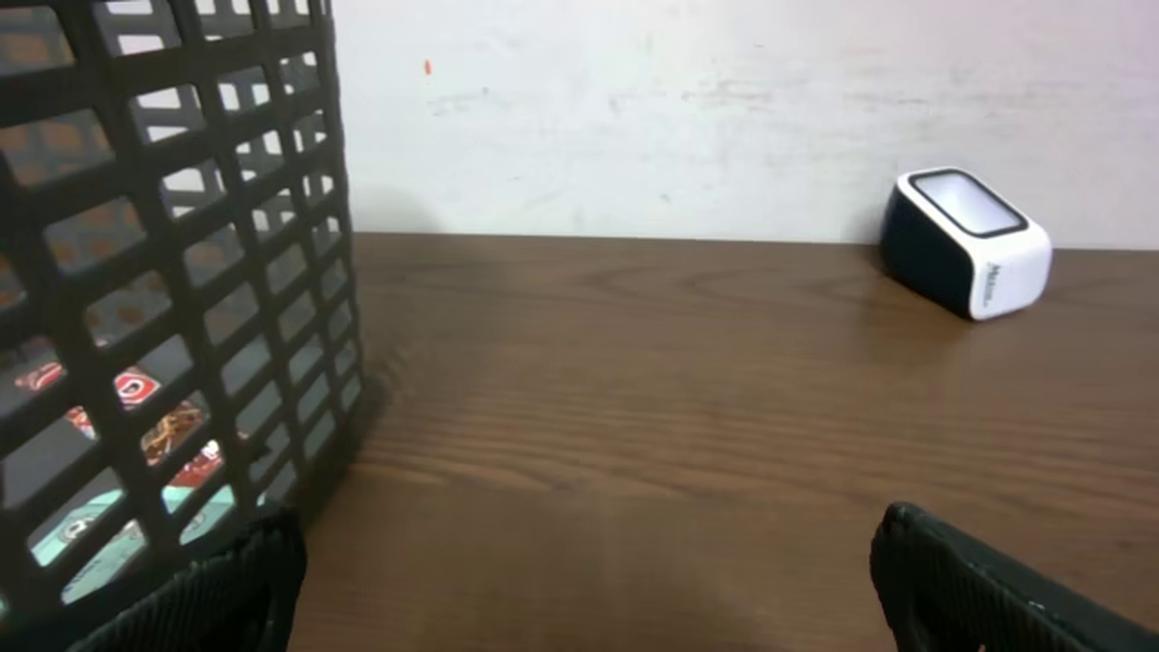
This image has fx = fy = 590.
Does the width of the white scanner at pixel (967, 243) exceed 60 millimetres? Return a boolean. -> true
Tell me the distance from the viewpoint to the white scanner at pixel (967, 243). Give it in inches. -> 17.6 inches
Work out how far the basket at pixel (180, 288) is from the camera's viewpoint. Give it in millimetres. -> 186 millimetres
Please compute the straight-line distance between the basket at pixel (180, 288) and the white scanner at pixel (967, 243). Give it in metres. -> 0.499 metres
